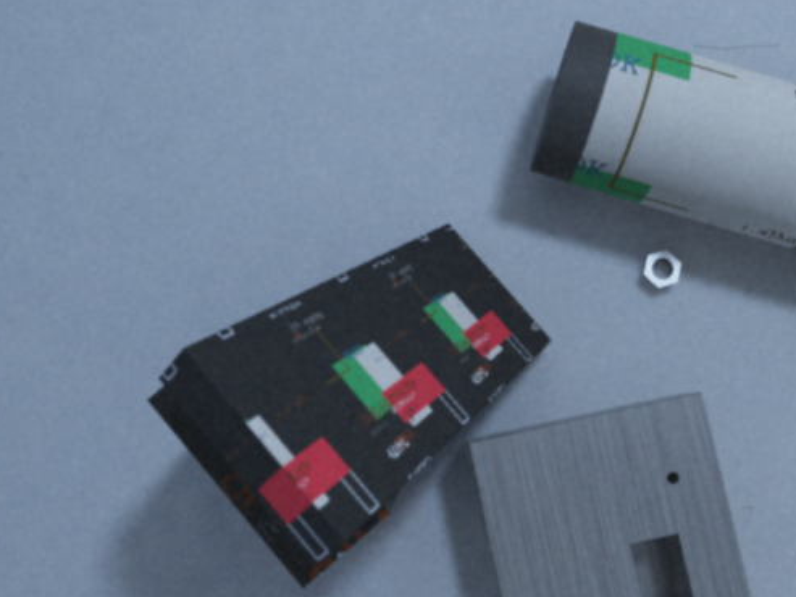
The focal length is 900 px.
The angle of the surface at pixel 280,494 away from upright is 55 deg.
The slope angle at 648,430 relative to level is 0 deg.
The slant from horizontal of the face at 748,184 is 41 deg.
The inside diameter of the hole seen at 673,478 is 0.4 cm.
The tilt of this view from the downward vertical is 8 deg.
